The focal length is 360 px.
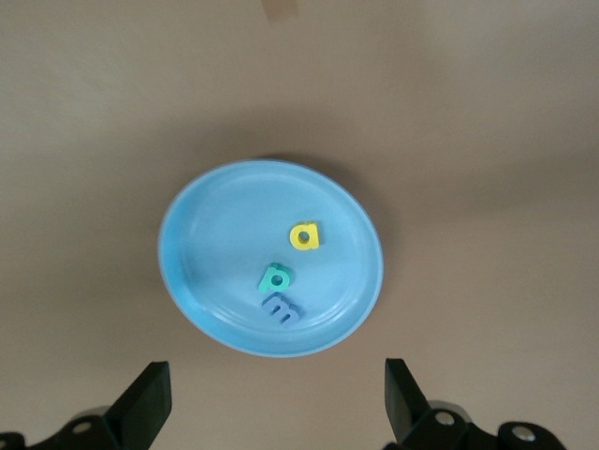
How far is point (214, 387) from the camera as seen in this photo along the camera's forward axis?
0.424 metres

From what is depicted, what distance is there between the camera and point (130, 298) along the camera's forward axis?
1.242 feet

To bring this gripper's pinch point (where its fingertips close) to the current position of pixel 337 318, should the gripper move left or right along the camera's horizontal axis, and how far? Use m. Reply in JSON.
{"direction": "right", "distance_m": 0.044}

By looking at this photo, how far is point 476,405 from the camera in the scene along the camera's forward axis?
0.403 m

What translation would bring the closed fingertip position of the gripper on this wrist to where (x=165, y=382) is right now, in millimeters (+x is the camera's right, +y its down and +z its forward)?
(-45, -1, -19)

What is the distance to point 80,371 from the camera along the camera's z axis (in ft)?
1.415

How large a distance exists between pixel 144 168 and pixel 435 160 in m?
0.248

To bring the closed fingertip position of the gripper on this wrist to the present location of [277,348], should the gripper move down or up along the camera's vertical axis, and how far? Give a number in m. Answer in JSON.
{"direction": "down", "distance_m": 0.058}

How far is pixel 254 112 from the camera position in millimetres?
289

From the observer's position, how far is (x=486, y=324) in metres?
0.357

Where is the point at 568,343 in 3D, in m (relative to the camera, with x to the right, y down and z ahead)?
(0.266, 0.114, 0.359)

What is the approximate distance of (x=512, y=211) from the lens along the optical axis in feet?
1.007

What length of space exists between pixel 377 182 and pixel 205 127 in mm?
150

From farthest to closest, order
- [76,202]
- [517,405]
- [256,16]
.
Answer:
[517,405] > [76,202] > [256,16]

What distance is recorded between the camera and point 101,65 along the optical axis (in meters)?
0.284

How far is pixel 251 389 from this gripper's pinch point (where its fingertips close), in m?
0.289

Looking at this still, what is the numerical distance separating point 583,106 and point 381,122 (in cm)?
14.9

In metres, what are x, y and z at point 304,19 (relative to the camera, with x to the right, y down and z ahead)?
(0.002, -0.151, 0.260)

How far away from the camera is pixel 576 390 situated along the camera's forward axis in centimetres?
38.3

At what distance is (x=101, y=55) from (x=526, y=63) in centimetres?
32.0

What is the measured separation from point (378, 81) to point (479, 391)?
0.342 m

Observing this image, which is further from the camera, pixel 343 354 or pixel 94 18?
pixel 343 354

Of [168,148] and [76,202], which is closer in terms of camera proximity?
[168,148]

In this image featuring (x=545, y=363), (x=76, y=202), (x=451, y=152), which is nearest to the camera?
(x=451, y=152)

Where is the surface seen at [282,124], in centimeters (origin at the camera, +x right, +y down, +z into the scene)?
(-1.6, -8.4, 29.2)

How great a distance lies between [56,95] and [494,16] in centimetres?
34.1

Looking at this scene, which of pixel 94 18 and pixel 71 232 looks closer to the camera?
pixel 94 18
